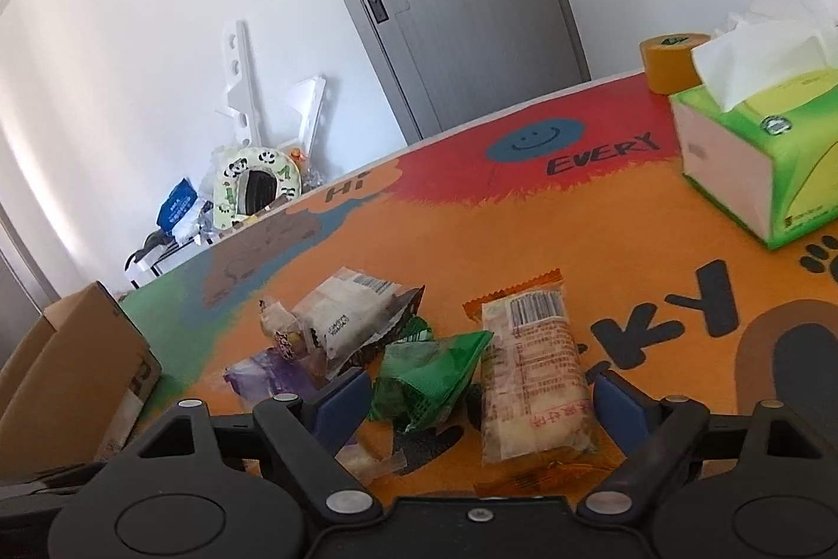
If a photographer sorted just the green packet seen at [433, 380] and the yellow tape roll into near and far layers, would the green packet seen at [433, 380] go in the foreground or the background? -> The foreground.
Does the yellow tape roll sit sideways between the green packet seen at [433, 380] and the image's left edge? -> No.
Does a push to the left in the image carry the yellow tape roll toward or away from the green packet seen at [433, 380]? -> Toward.
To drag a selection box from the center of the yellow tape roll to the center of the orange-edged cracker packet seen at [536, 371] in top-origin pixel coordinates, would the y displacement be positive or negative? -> Positive.
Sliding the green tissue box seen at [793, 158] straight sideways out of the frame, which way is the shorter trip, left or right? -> Right.
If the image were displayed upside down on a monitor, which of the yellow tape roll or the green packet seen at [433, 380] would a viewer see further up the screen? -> The green packet.
